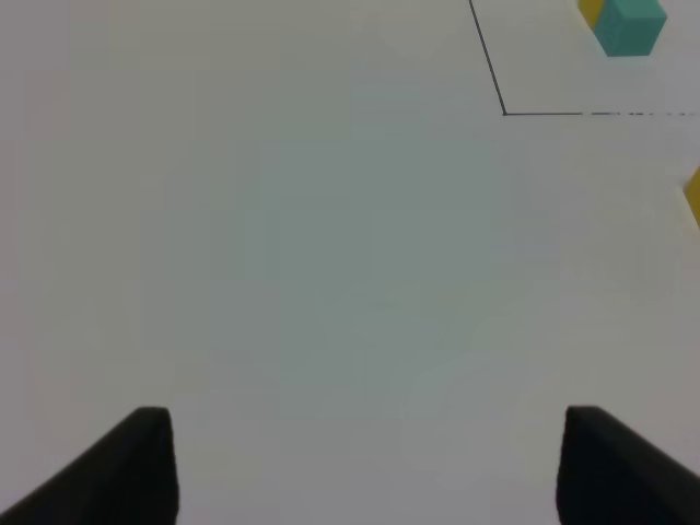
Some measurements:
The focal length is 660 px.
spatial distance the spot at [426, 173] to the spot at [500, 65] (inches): 5
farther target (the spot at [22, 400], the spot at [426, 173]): spot at [426, 173]
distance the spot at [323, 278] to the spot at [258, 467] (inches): 4
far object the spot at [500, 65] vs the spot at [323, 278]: spot at [500, 65]
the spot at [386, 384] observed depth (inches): 13
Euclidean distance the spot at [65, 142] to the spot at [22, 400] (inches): 7
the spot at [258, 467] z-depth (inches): 12
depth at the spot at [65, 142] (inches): 17
